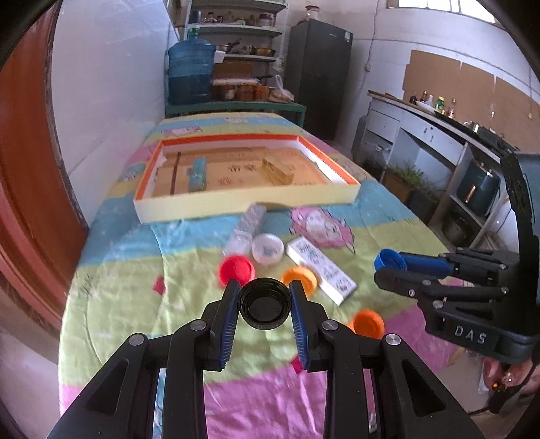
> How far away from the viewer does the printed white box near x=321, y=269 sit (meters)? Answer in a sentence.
The range from the camera to the printed white box near x=321, y=269 is 0.184 m.
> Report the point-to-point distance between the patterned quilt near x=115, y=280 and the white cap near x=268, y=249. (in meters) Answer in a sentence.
The distance separating the patterned quilt near x=115, y=280 and the white cap near x=268, y=249 is roughly 0.156 m.
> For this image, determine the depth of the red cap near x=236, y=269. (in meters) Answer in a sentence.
Seen from the camera, the red cap near x=236, y=269 lies at a depth of 0.172 m.
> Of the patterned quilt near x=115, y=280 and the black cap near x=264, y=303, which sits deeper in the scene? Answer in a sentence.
Given the patterned quilt near x=115, y=280 and the black cap near x=264, y=303, the farther one from the lens is the patterned quilt.
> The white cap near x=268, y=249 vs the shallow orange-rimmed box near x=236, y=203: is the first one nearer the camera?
yes
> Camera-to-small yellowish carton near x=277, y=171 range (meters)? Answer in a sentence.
In this image, the depth of the small yellowish carton near x=277, y=171 is roughly 0.314 m.
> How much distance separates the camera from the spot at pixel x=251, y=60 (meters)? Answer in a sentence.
From the viewpoint of this photo, the spot at pixel x=251, y=60 is 1.693 m away.
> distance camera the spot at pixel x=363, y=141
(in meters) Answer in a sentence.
The image puts the spot at pixel x=363, y=141 at a depth of 1.450 m.
